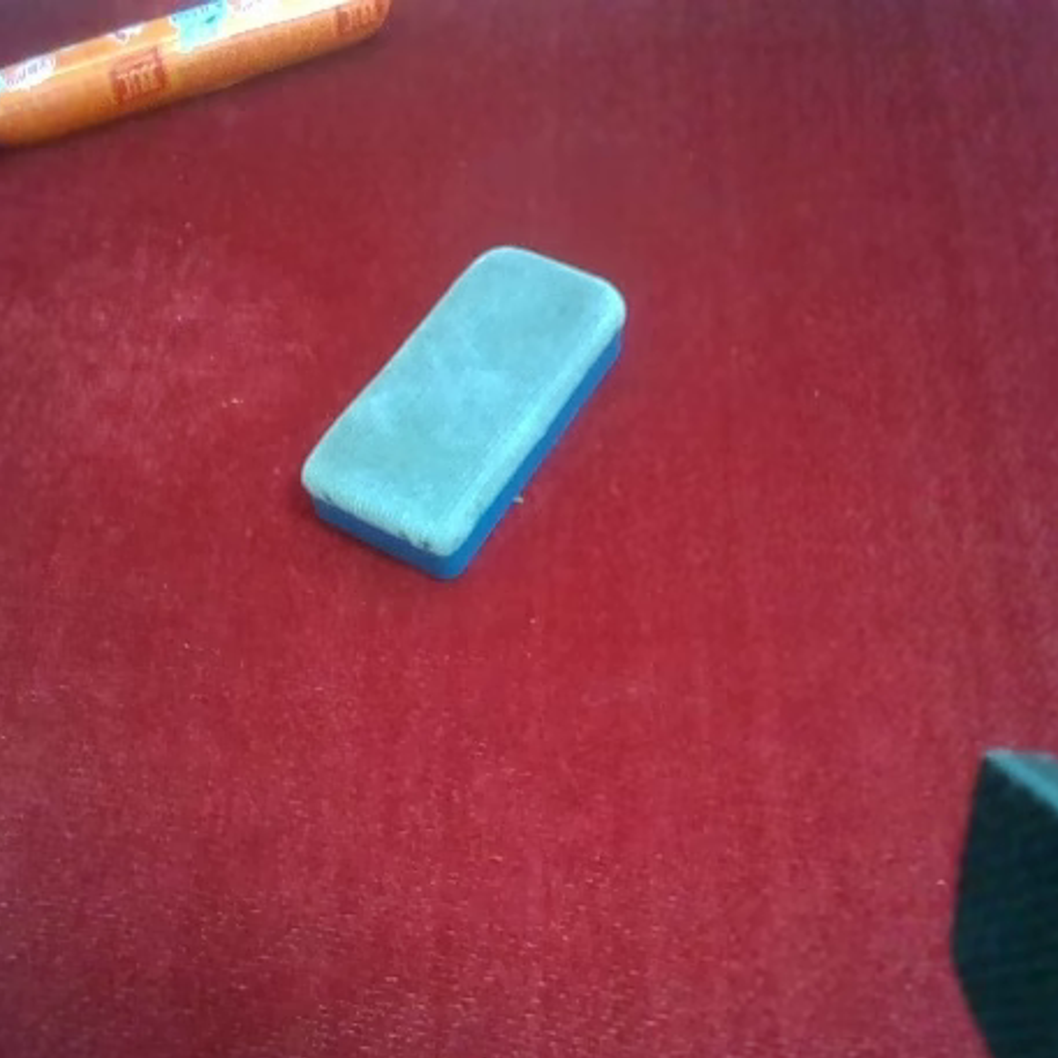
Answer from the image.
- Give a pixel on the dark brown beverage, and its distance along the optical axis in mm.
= Dark brown beverage not visible.
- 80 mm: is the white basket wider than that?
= Not in this picture.
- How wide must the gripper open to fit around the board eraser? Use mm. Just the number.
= 57
